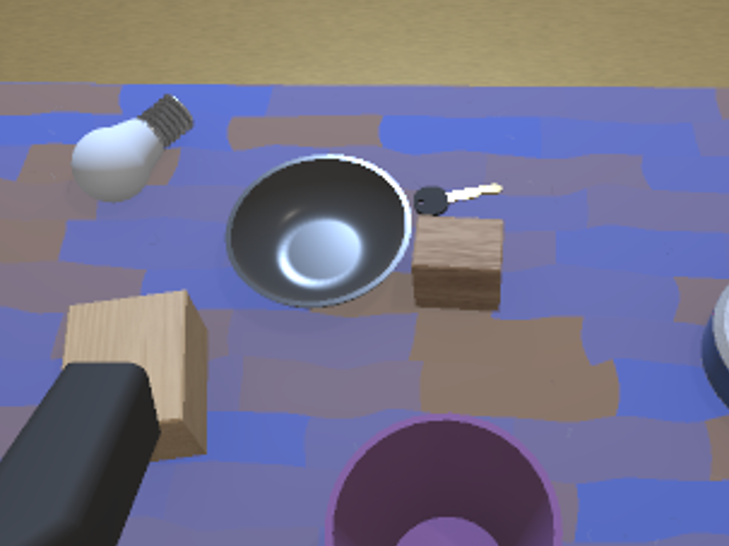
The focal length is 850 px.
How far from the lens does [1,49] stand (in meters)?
1.751

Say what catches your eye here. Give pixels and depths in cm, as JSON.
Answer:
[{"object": "key", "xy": [443, 200], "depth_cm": 49.4}, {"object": "cup", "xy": [443, 532], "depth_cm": 39.0}, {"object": "bulb", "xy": [128, 150], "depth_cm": 49.3}, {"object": "bowl", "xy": [318, 232], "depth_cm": 48.9}, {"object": "block", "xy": [458, 263], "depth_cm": 42.3}]

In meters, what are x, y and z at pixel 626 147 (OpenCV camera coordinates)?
(0.159, -0.076, 0.505)

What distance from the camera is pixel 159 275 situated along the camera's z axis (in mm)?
489

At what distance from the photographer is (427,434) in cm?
33.9

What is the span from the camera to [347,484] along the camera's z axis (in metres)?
0.326

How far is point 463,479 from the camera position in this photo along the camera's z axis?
36.5 cm

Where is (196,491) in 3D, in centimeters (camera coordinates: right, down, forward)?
(-8.0, 10.5, 41.8)

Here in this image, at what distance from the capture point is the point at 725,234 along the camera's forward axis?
1.526 feet

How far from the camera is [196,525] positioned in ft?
1.343

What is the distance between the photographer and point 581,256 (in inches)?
18.40
